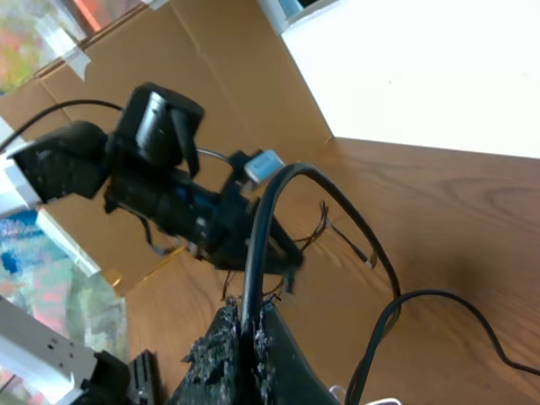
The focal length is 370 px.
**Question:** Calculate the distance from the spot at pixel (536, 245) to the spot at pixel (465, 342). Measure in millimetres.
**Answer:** 169mm

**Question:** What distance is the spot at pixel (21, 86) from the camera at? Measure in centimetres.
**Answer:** 82.2cm

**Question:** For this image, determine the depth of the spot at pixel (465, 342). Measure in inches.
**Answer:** 17.4in

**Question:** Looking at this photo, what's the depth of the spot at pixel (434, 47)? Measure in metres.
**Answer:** 0.656m

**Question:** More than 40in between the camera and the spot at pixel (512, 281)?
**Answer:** nope

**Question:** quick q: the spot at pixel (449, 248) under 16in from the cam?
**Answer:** nope

